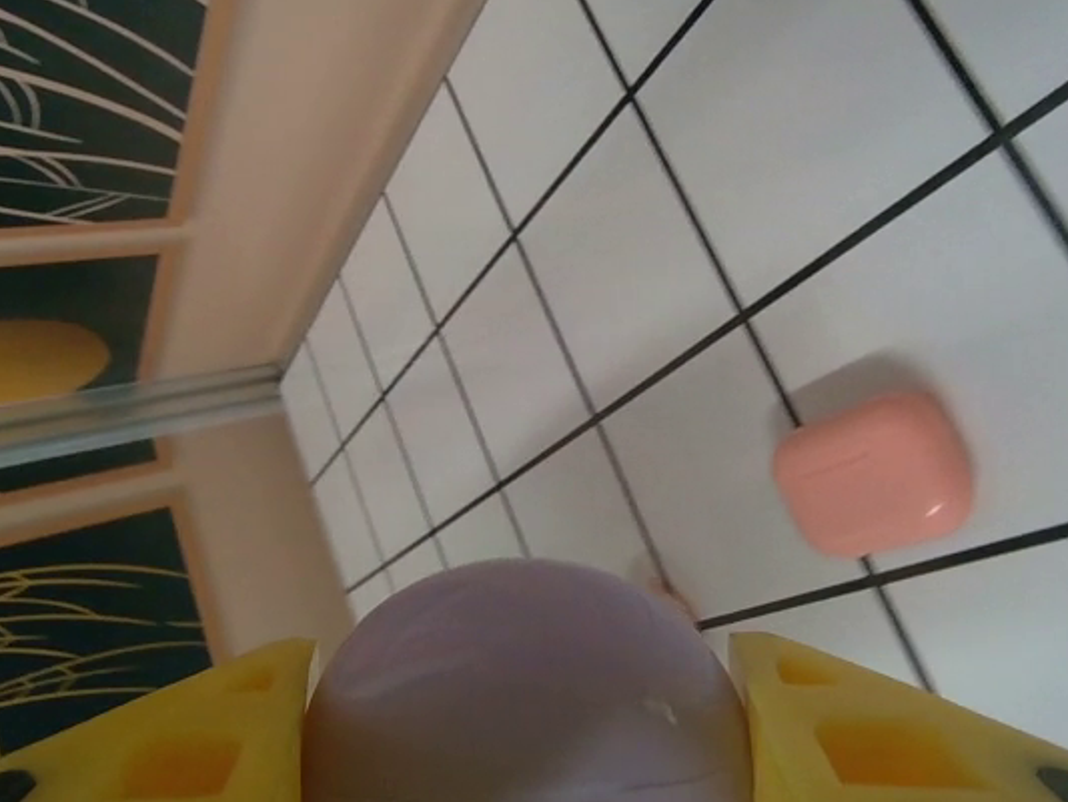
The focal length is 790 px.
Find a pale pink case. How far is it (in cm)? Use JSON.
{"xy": [876, 476], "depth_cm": 23.3}
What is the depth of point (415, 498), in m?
0.54
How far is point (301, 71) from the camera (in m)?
0.43
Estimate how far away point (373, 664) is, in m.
0.08
